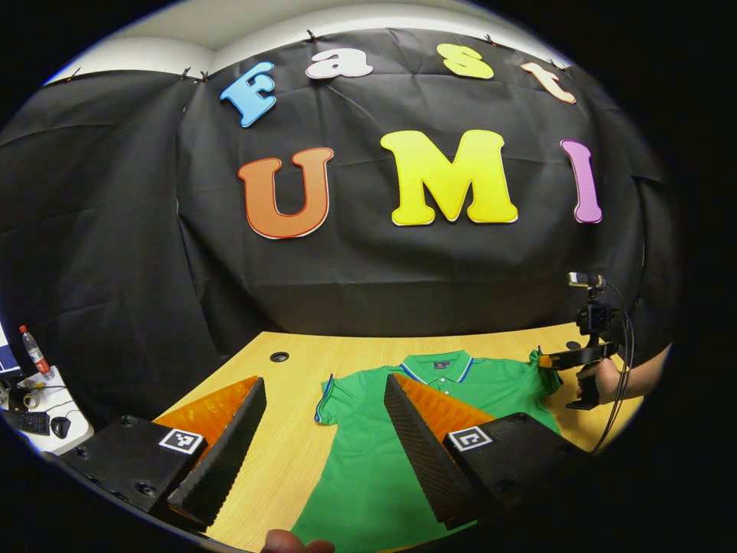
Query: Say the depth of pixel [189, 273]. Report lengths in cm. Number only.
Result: 65.0
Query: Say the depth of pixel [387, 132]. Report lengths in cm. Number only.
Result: 56.0
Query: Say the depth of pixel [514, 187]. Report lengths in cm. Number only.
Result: 54.0
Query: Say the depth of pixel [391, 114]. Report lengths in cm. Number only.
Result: 54.5
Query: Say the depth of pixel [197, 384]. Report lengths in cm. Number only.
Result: 62.7
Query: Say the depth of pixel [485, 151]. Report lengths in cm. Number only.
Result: 52.5
